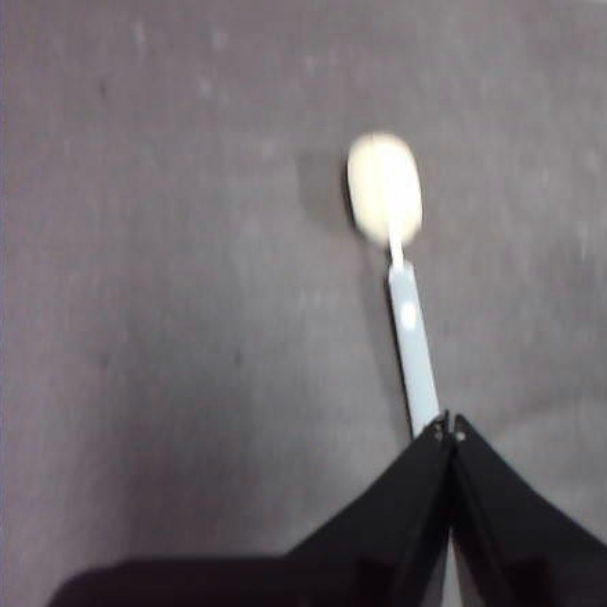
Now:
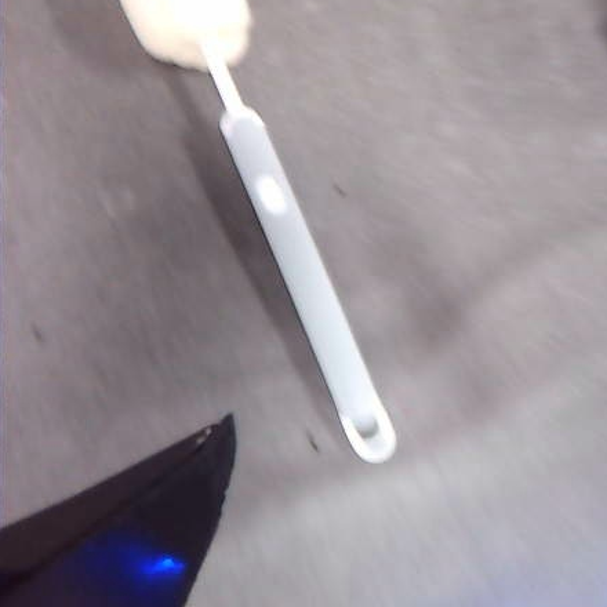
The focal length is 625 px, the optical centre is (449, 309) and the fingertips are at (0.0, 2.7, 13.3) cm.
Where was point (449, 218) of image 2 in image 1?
[515, 365]
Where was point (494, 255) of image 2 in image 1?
[541, 397]
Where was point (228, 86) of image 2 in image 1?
[398, 252]
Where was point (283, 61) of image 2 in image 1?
[430, 252]
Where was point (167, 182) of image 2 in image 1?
[342, 297]
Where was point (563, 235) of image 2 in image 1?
[592, 397]
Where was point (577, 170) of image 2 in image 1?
out of view
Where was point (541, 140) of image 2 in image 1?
[587, 336]
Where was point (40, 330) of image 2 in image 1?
[240, 355]
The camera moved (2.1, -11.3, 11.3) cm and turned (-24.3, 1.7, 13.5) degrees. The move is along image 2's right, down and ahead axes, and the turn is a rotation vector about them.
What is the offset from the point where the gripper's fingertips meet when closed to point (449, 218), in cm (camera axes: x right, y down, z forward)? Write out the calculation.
In image 1: (515, 365)
Lens distortion: small
Without the rotation = (515, 365) rotated by (24.3, -1.7, -13.5) degrees = (479, 78)
Shift in y = 78 - 218 = -140 px
Pixels from centre = 78 - 309 = -231 px
Depth = (focal length * move down - pixels from centre * move ahead) / shift = (625 * (-11.3) - (-231) * 11.3) / (-140) = (-7062.5 - (-2610.3)) / (-140) = -4452.2 / (-140) = 31.8 cm
Right of the camera = (x - centre x) * depth / focal length = (449 - 449) * 31.8 / 625 = 0.0 cm
Down from the camera = (y - centre y) * depth / focal length = (218 - 309) * 31.8 / 625 = -4.6 cm
From the fingertips = (right, down, depth) - fingertips = (0.0, -4.6, 31.8) - (0.0, 2.7, 13.3) = (0.0, -7.3, 18.5) cm
Between the fingers? no
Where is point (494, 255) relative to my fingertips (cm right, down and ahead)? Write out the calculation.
In image 1: (541, 397)
Lens distortion: small
Without the rotation = (541, 397) rotated by (24.3, -1.7, -13.5) degrees = (512, 106)
Shift in y = 106 - 255 = -149 px
Pixels from centre = 106 - 309 = -203 px
Depth = (focal length * move down - pixels from centre * move ahead) / shift = (625 * (-11.3) - (-203) * 11.3) / (-149) = (-7062.5 - (-2293.9)) / (-149) = -4768.6 / (-149) = 32.0 cm
Right of the camera = (x - centre x) * depth / focal length = (494 - 449) * 32.0 / 625 = 2.3 cm
Down from the camera = (y - centre y) * depth / focal length = (255 - 309) * 32.0 / 625 = -2.8 cm
From the fingertips = (right, down, depth) - fingertips = (2.3, -2.8, 32.0) - (0.0, 2.7, 13.3) = (2.3, -5.5, 18.7) cm
Between the fingers? no
